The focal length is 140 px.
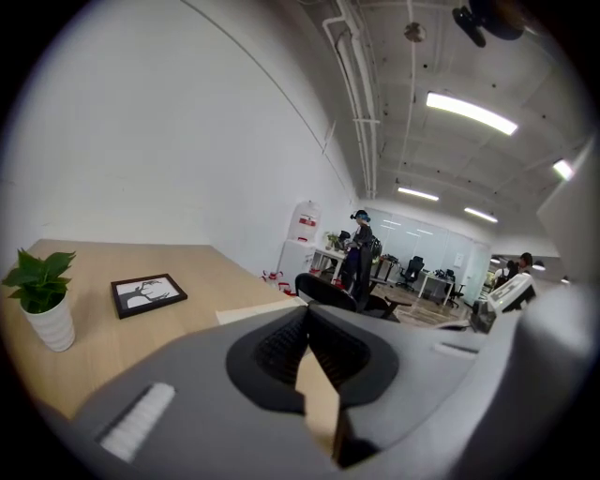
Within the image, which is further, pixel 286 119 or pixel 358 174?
pixel 358 174

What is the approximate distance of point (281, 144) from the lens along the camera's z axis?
1.11 m

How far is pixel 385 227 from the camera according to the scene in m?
4.29

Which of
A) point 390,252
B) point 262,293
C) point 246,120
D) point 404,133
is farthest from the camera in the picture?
point 390,252

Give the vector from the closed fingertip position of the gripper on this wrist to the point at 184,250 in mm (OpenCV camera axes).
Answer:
(-634, 12, 507)

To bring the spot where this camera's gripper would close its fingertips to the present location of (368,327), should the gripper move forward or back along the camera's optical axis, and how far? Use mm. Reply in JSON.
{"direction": "back", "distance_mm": 49}

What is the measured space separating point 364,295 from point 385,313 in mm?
235

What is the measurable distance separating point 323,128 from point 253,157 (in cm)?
128.7

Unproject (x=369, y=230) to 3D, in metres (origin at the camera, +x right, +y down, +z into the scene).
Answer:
(0.571, -0.071, 1.128)

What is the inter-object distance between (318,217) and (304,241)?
31.4 cm

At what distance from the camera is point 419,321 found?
187.7 cm

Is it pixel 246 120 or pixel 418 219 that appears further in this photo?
pixel 418 219

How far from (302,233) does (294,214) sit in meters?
0.24

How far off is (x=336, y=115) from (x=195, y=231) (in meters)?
2.43

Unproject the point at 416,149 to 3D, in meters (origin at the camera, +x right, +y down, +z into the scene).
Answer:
(2.837, -2.218, 2.579)

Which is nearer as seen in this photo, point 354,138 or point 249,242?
point 249,242

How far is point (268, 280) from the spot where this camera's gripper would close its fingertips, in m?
1.25

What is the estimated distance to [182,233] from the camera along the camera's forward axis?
0.66m

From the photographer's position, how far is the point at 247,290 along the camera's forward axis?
0.51 m

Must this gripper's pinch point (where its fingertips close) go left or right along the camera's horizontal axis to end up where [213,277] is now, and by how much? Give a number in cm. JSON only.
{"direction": "left", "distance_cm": 37.0}

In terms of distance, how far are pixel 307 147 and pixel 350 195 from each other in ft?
7.67

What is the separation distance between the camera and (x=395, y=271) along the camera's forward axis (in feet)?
12.84

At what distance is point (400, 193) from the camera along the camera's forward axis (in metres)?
4.04

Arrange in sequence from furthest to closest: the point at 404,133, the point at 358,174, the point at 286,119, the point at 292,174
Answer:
the point at 358,174
the point at 404,133
the point at 292,174
the point at 286,119

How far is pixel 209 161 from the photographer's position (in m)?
0.68

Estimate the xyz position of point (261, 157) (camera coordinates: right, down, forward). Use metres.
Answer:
(-0.323, -0.629, 0.988)

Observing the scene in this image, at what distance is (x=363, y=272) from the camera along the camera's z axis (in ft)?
3.67
